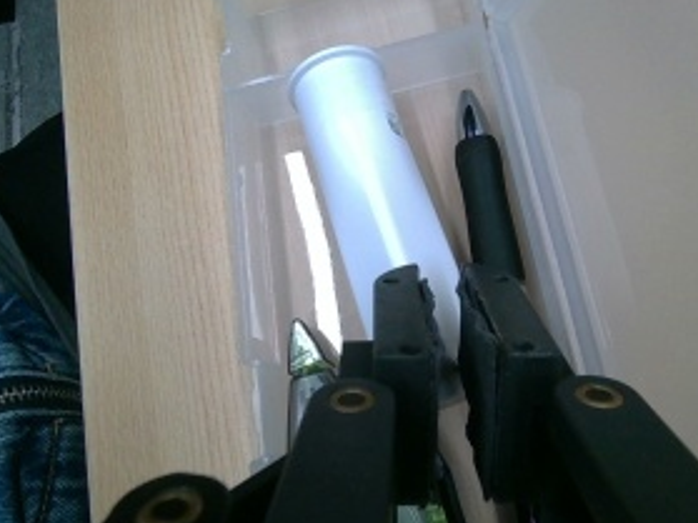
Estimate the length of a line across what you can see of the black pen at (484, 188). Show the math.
Actual size ≈ 1.0 cm
Opposite edges: (463, 193), (503, 185)
Apparent size = √((503 - 463)² + (193 - 185)²) = 41 px
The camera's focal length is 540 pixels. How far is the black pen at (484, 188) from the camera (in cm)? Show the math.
Depth = focal length · actual size / apparent size = 540 · 1.0 / 41 = 13.2 cm
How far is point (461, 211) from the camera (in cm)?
14.5
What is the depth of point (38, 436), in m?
0.18
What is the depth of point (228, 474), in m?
0.14
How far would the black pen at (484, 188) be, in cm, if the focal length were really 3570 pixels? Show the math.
Depth = focal length · actual size / apparent size = 3570 · 1.0 / 41 = 87.1 cm
